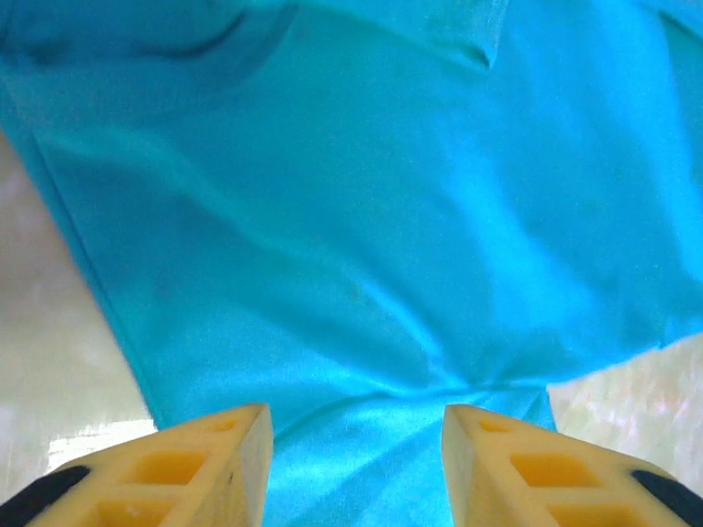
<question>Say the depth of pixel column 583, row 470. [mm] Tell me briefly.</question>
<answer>Around 66 mm.</answer>
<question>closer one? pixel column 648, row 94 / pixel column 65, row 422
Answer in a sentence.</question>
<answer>The nearer one is pixel column 65, row 422.</answer>
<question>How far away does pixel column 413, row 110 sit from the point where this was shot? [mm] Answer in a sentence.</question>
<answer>Its depth is about 168 mm.</answer>
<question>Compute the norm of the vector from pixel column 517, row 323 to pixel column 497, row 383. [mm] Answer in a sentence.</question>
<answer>I get 30 mm.</answer>
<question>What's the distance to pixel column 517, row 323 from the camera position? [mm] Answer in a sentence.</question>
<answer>Its depth is about 210 mm.</answer>
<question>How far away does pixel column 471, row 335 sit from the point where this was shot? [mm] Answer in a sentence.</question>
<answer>It's 196 mm away.</answer>
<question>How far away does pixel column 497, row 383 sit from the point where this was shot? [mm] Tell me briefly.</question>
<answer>Roughly 206 mm.</answer>
